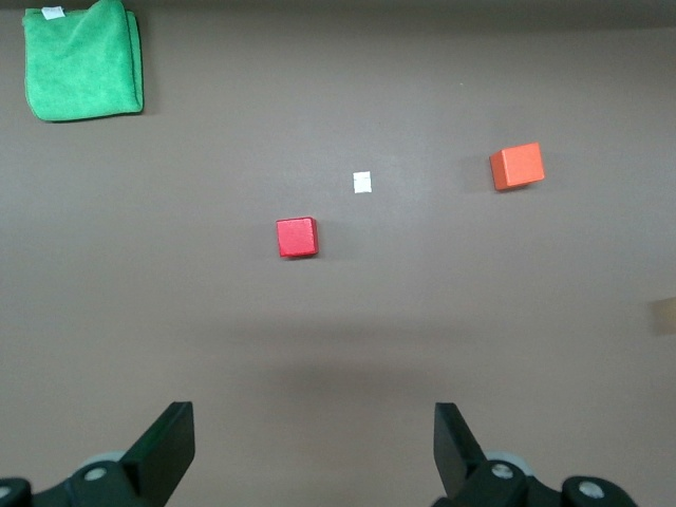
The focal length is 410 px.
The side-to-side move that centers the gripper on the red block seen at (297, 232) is 49 millimeters left.
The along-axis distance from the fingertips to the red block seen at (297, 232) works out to 393 millimeters.
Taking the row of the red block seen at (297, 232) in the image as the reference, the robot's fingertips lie below it.
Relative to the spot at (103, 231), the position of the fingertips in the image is lower.
